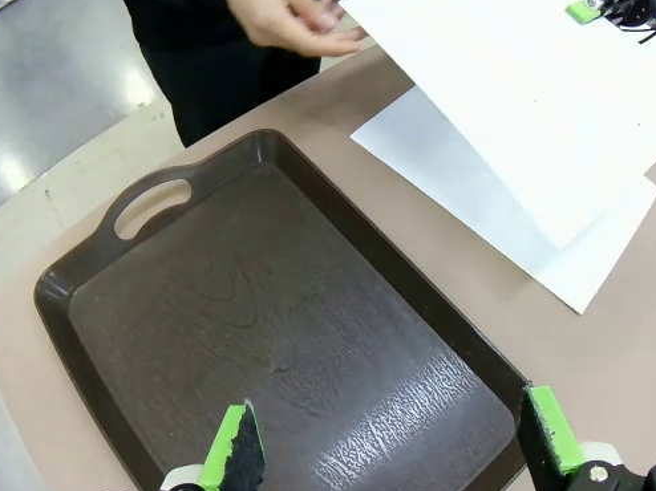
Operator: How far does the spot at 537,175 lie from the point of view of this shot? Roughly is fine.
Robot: Approximately 0.36 m.
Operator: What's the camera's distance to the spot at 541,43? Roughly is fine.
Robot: Approximately 0.37 m.
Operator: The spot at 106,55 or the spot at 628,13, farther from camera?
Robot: The spot at 106,55.
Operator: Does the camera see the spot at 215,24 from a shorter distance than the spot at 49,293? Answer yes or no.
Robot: No.
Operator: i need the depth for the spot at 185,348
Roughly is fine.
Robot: Approximately 0.39 m.
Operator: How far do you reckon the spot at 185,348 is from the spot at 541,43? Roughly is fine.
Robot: Approximately 0.41 m.
